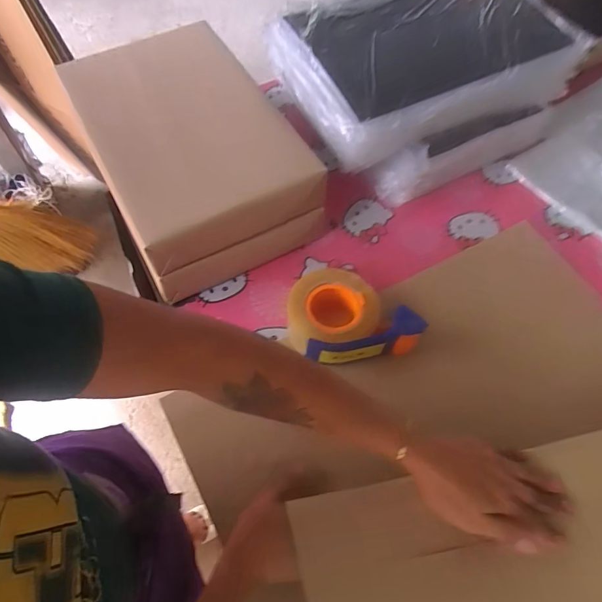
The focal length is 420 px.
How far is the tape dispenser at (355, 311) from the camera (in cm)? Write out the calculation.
Edges: (287, 323), (426, 323)
Actual size: about 18.8 cm
Apparent size = 426 - 287 = 139 px
Distance from the camera = focal length * actual size / apparent size = 420 * 18.8 / 139 = 56.8 cm
